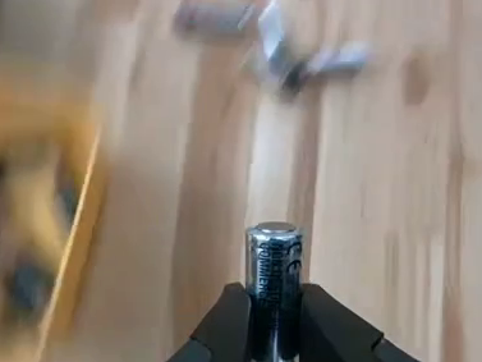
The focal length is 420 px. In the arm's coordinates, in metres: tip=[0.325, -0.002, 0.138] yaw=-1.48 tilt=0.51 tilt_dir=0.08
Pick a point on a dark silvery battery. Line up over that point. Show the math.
Dark silvery battery: pixel (274, 276)
Where the gripper would land: (279, 306)
Error right in the picture: about -0.003 m
Error up in the picture: about 0.006 m
Picture right, in the arm's axes = (cos(yaw), sin(yaw)) = (cos(-1.48), sin(-1.48)) = (0.091, -0.996)
Picture up, in the arm's axes = (-sin(yaw), cos(yaw)) = (0.996, 0.091)
Move = error right * picture right + error up * picture up = -0.003 * (0.091, -0.996) + 0.006 * (0.996, 0.091) = (0.006, 0.004) m
Target = tip + move = (0.325, -0.002) + (0.006, 0.004) = (0.331, 0.002) m
Length of the move = sqrt(0.006^2 + 0.004^2) = 0.007 m
Lined up before the move (within 0.02 m)? 0.007 < 0.02, so yes
